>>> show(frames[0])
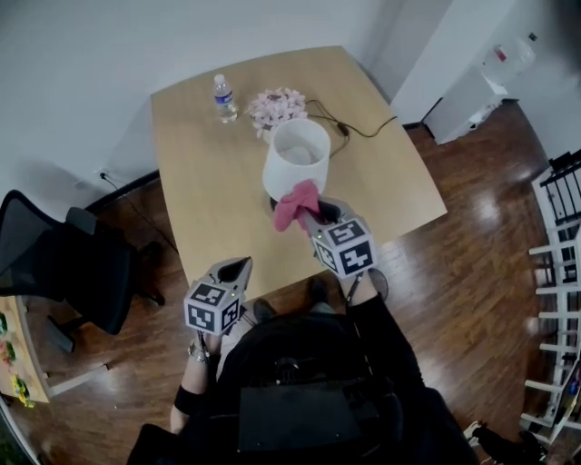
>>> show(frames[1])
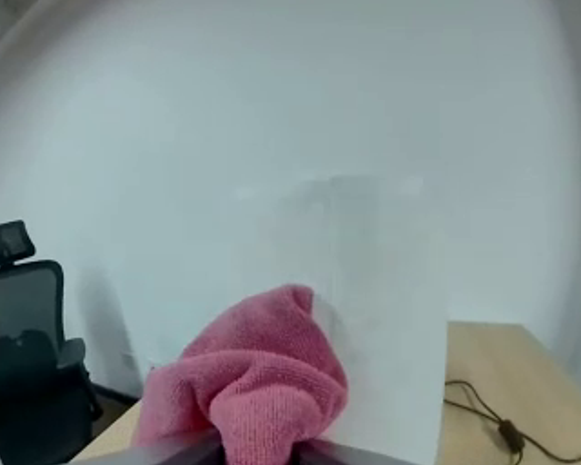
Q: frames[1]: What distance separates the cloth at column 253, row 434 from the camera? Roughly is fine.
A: about 75 mm
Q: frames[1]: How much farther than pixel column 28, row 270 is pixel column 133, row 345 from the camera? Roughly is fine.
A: about 343 mm
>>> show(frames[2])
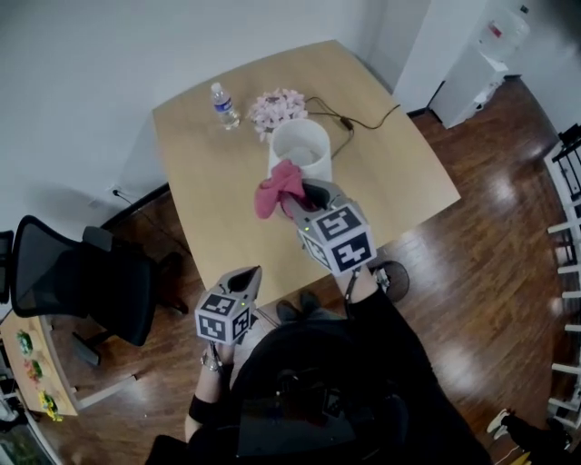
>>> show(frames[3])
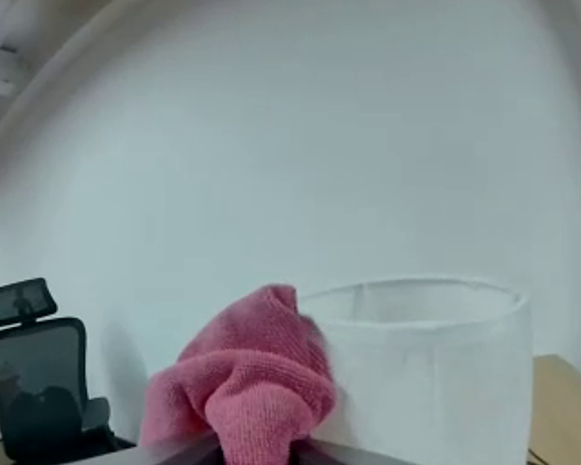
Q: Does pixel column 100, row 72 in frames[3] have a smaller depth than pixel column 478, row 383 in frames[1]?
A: nope
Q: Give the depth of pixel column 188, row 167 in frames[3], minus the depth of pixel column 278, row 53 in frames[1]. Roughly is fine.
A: 166 mm
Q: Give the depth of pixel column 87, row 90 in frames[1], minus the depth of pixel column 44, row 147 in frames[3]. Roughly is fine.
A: -314 mm
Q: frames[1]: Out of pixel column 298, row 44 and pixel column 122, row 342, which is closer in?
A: pixel column 298, row 44
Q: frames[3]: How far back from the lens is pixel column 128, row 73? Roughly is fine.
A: about 1234 mm
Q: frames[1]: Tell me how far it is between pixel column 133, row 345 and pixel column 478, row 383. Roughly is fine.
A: about 1466 mm
